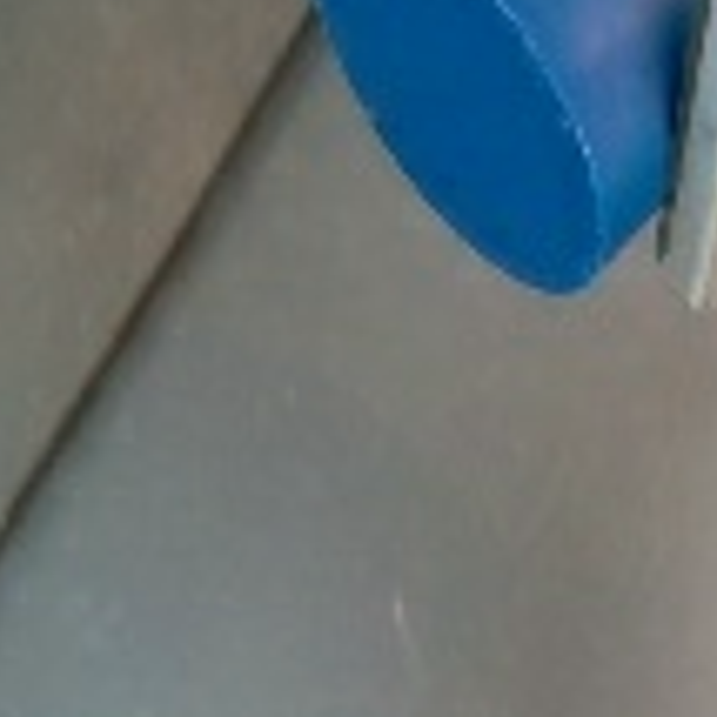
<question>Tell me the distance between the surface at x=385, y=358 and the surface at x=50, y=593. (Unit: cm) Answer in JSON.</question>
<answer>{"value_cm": 8.9}</answer>
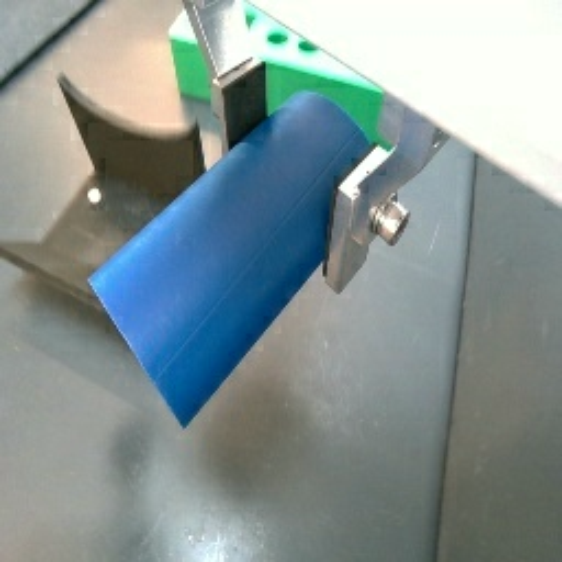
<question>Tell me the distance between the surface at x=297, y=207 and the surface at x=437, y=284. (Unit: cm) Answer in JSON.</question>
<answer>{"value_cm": 19.9}</answer>
